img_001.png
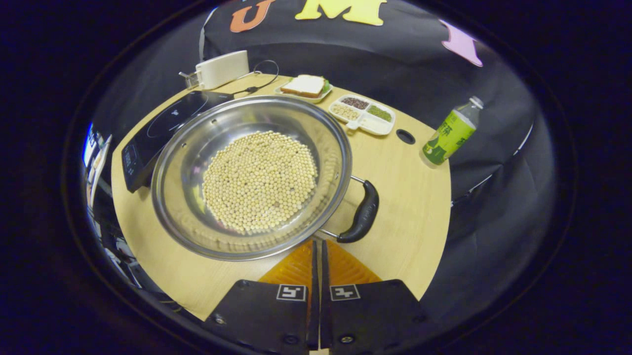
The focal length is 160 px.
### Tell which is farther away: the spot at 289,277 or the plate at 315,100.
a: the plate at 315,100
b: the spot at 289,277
a: the plate at 315,100

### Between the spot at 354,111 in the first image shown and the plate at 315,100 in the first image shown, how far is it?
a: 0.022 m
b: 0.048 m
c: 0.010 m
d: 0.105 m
d: 0.105 m

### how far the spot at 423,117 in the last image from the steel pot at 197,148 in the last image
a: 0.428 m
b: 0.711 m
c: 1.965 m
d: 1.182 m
b: 0.711 m

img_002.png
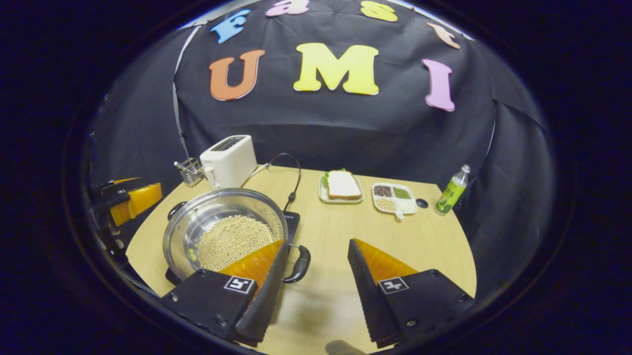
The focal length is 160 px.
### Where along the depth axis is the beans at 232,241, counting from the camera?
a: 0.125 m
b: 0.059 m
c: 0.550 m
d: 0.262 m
d: 0.262 m

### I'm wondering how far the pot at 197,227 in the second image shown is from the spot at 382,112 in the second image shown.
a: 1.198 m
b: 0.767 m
b: 0.767 m

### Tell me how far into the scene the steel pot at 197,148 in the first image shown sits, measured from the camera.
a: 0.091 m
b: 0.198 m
b: 0.198 m

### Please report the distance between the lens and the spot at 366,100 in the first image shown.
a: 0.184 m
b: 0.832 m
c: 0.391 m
c: 0.391 m

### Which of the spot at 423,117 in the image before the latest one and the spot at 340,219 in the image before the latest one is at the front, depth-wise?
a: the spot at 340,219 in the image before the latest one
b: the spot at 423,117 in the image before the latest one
a: the spot at 340,219 in the image before the latest one

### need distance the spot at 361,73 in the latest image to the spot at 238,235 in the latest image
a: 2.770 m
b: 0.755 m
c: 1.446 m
b: 0.755 m

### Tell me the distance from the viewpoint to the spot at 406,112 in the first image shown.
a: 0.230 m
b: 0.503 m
b: 0.503 m

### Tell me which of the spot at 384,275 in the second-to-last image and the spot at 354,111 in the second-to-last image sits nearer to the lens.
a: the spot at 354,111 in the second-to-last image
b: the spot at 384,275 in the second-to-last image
b: the spot at 384,275 in the second-to-last image

